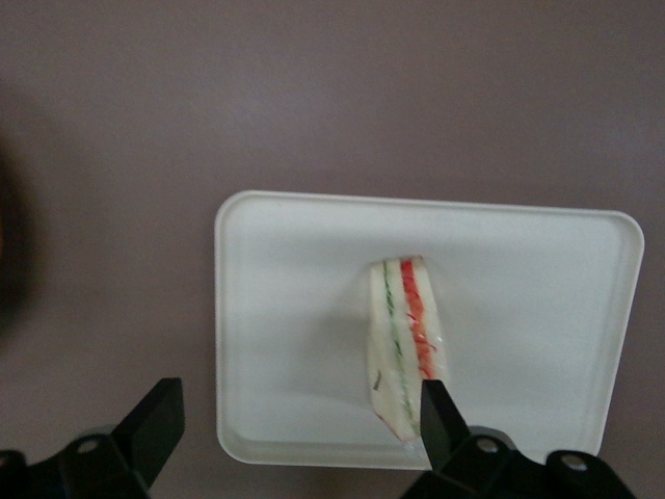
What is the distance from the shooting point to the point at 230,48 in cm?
32.8

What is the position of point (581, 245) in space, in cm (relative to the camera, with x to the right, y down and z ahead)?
(22.2, -0.8, 36.1)

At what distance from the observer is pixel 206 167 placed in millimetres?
347

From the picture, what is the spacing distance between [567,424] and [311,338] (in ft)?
0.890

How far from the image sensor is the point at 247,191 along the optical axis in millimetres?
348

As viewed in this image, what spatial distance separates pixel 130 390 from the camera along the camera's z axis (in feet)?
1.277

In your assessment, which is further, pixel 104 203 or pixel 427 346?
pixel 104 203

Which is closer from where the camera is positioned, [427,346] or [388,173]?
[427,346]

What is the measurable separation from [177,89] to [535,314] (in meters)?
0.375

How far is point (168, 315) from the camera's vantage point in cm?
37.4

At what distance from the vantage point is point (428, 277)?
366mm

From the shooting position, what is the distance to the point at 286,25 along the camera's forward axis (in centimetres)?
32.5

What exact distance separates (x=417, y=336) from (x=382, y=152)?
0.513 feet

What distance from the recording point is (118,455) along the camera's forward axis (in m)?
0.102

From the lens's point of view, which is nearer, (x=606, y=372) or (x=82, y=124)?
(x=82, y=124)

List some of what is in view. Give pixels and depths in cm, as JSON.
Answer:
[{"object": "tray", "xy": [280, 311], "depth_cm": 37.2}]

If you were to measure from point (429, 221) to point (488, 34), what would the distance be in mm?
159

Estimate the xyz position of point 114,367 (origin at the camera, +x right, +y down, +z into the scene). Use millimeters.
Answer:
(-212, 108, 384)
